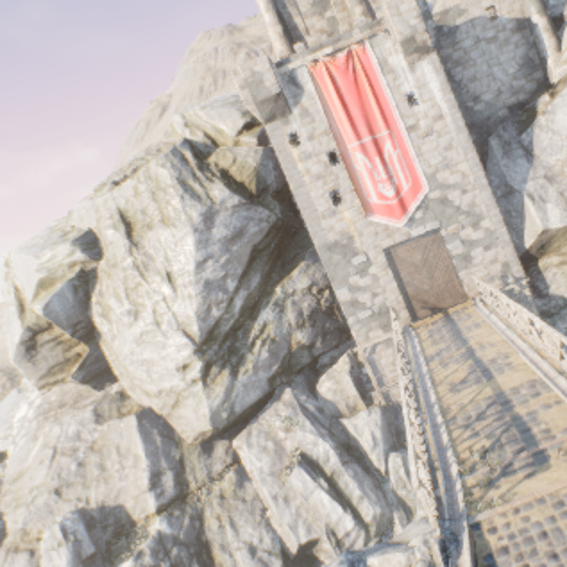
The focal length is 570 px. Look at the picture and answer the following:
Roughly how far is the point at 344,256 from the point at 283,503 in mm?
11880

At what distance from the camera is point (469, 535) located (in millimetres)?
9932

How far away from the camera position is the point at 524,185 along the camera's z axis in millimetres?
27101

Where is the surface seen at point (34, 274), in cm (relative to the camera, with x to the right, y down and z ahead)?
(-1343, -66, 3468)

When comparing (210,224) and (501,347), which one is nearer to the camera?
(501,347)

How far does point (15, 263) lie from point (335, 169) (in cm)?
2091

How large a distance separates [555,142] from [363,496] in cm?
1939

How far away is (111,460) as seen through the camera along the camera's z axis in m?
31.3

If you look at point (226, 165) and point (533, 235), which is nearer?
point (533, 235)

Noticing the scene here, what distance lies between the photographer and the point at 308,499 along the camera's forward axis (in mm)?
27099

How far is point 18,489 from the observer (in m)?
32.7

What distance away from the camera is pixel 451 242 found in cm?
2710

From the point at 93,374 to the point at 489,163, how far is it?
24.9 m

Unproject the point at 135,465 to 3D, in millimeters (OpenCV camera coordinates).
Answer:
(-6967, 8838, 30328)

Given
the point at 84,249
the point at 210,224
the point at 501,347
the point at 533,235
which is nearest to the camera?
the point at 501,347

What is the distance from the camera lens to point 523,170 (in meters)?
27.4

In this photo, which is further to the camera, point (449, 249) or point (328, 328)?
point (328, 328)

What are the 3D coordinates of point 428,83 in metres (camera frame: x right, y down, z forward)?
(7.03, -9.72, 26.35)

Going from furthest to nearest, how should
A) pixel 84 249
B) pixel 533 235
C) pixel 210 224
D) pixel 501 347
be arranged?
pixel 84 249
pixel 210 224
pixel 533 235
pixel 501 347

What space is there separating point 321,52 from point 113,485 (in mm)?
23468

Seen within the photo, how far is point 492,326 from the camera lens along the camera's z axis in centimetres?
2104

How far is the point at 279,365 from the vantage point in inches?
1175

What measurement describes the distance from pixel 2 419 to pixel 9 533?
13352 mm
